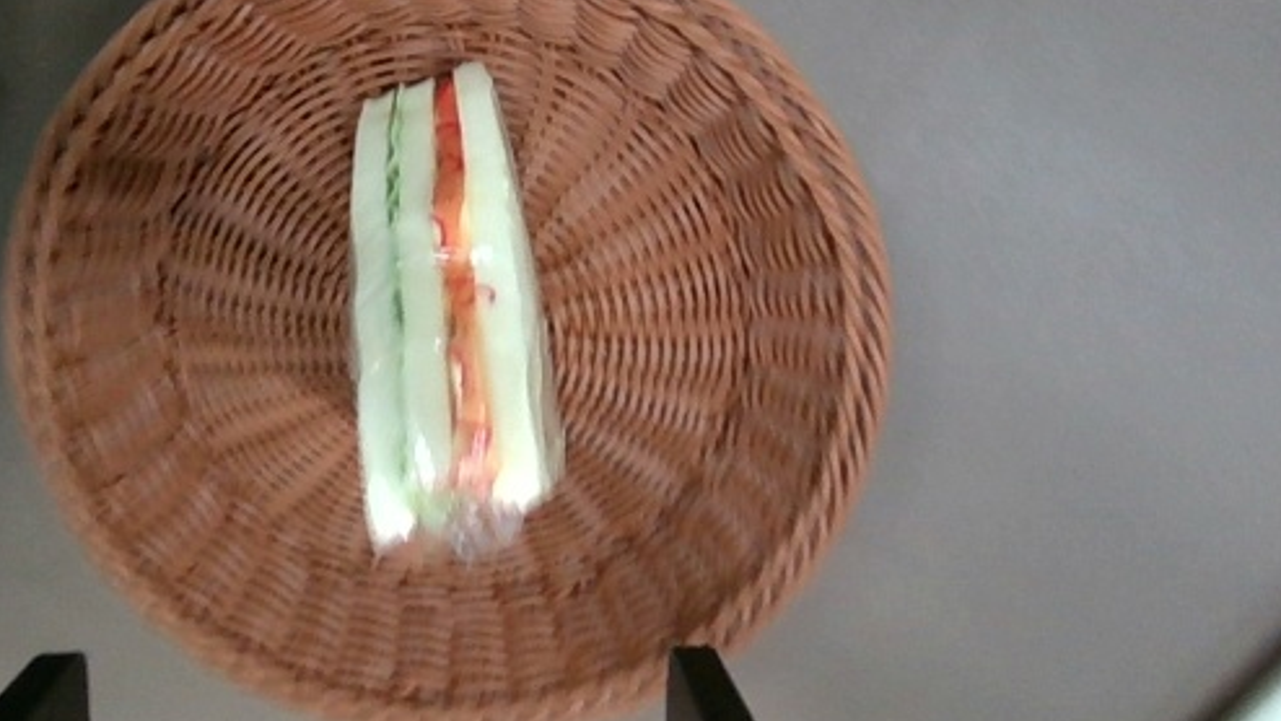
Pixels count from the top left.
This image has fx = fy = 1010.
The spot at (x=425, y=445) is 12.1 cm above the work surface.
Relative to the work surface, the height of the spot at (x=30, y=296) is 5.1 cm.
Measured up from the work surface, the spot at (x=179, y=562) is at 4.0 cm.
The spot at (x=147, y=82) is 4.8 cm above the work surface.
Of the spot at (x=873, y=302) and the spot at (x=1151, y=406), the spot at (x=873, y=302) is higher.
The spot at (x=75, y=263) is 4.3 cm above the work surface.
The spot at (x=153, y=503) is 3.5 cm above the work surface.
